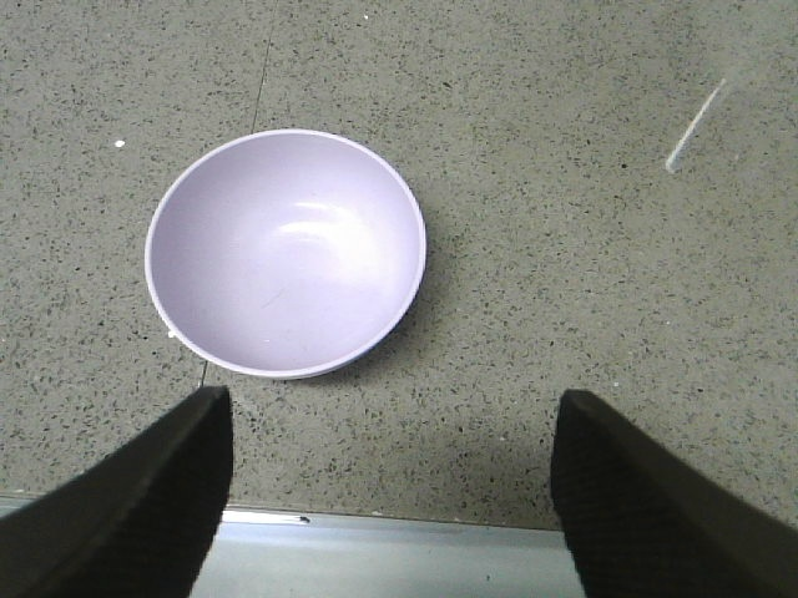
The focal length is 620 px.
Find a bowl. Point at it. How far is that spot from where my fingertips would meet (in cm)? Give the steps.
Where the fingertips would meet: at (397, 433), depth ≈ 12.0 cm
Bowl: at (287, 249), depth ≈ 34.7 cm
Forward = object depth − fingertip depth = 34.7 − 12.0 = 22.7 cm
Right of the fingertips ≈ -6.2 cm
Down from the fingertips ≈ -4.7 cm
Straight-line distance = √(forward² + right² + down²) = √(22.7² + (-6.2)² + (-4.7)²) = 24.0 cm
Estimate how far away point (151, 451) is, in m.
0.09
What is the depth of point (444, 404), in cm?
32.8
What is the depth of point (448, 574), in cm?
29.7
